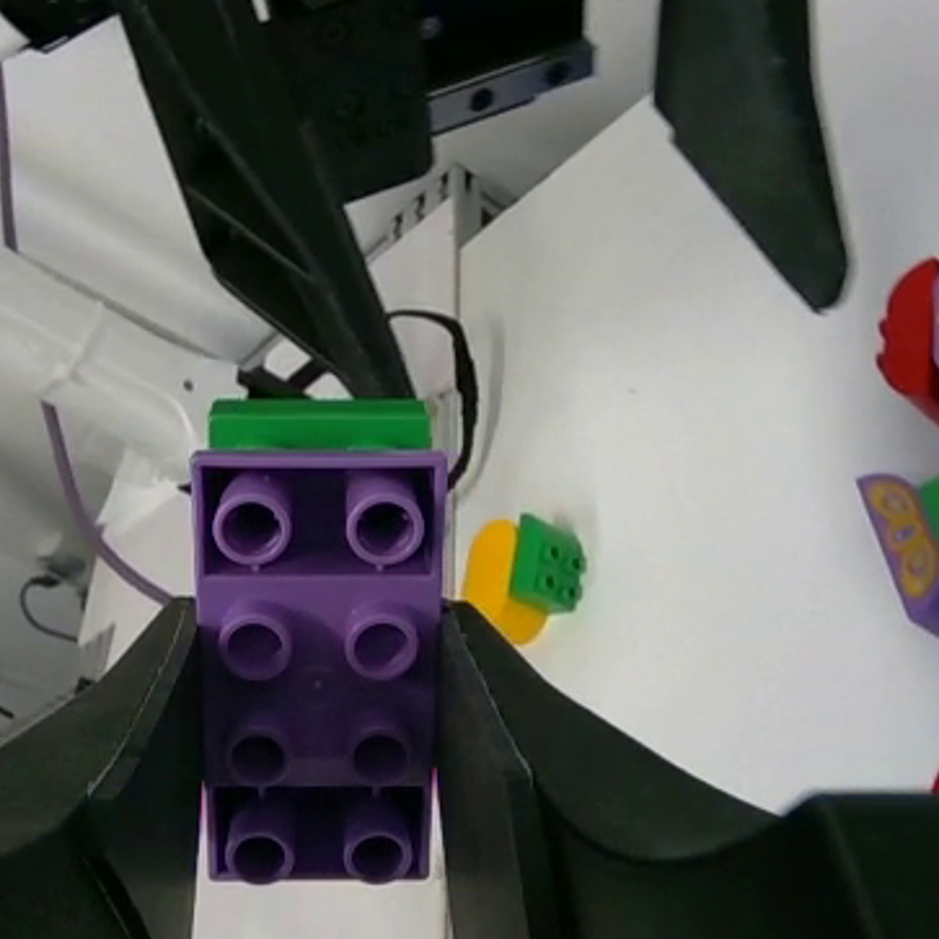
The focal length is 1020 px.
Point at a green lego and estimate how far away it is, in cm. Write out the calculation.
Position in the image: (549, 562)
Edges: (542, 608), (554, 529)
Size in pixels = √((554 − 542)² + (608 − 529)²) = 80 px
True size ≈ 4.2 cm
Distance = focal length × true size / size in pixels = 1020 × 4.2 / 80 = 53.5 cm
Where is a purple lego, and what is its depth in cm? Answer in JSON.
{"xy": [319, 547], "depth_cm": 13.0}
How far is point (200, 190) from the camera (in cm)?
21.8
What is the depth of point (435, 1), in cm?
22.5
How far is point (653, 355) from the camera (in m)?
0.564
